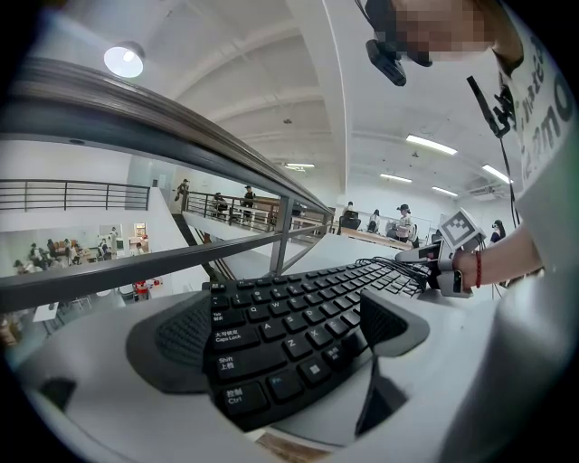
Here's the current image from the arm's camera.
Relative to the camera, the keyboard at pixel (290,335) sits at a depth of 8 centimetres.
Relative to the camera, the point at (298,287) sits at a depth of 12 centimetres.
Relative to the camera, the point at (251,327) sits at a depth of 8 centimetres.
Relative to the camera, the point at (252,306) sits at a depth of 9 centimetres.
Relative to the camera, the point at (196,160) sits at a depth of 17 centimetres.
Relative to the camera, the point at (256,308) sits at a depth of 9 centimetres.
